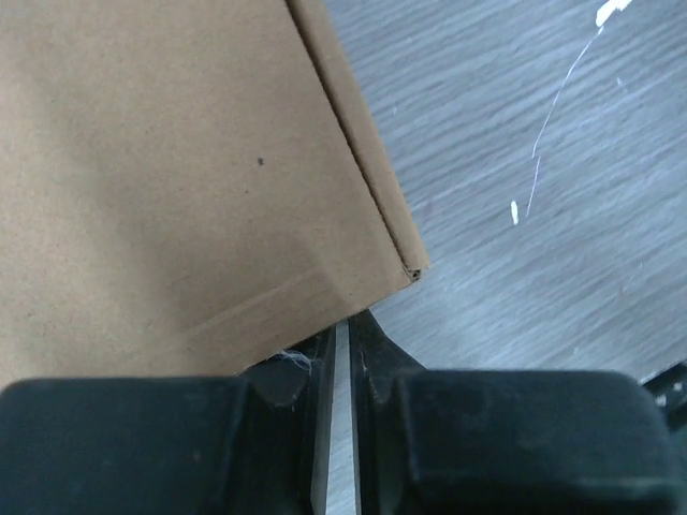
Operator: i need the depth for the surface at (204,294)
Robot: 11.1 centimeters
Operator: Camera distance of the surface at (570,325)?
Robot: 17.1 centimeters
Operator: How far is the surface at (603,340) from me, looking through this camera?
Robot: 17.5 centimeters
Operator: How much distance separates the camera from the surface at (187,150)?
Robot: 10.5 centimeters
